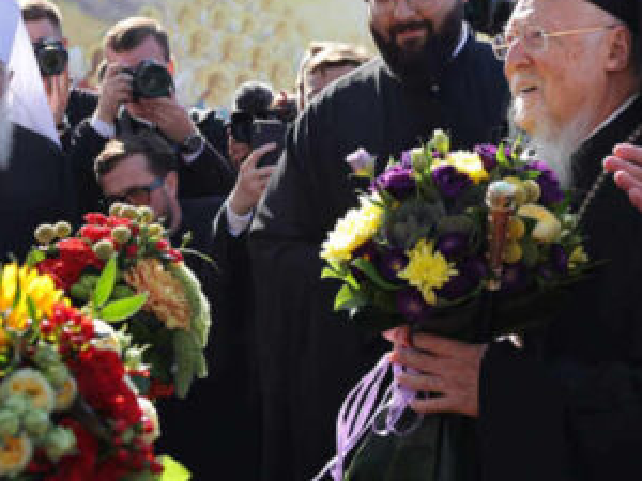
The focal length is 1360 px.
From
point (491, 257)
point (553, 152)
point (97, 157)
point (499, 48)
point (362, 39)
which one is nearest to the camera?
point (491, 257)

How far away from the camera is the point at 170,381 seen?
12.7ft

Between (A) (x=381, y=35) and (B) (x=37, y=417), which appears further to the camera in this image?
(A) (x=381, y=35)

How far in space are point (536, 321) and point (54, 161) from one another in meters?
2.86

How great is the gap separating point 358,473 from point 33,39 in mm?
4044

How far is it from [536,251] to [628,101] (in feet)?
2.46

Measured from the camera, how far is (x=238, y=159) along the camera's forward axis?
670 centimetres

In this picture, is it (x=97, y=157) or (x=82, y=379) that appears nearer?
(x=82, y=379)

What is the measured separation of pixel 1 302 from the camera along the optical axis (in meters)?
2.80

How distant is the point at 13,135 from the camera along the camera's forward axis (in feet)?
18.3

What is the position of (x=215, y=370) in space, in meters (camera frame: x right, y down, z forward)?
(-0.45, 0.56, 5.92)

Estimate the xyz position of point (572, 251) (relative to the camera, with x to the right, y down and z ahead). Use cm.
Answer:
(62, 3, 331)

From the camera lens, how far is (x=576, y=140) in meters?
3.78

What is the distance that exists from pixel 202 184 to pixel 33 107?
98 centimetres

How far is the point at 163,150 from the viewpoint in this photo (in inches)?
230

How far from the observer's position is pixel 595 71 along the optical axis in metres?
3.71

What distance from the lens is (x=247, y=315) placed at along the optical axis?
5.88 m

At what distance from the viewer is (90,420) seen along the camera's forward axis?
8.99 feet

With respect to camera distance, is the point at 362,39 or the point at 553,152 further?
the point at 362,39

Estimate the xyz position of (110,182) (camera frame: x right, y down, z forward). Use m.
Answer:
(-0.87, -0.24, 5.69)

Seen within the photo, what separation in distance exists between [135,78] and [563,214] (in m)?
3.23

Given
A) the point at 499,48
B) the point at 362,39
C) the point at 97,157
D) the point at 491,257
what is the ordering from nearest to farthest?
1. the point at 491,257
2. the point at 499,48
3. the point at 97,157
4. the point at 362,39

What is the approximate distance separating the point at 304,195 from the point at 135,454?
2496 mm
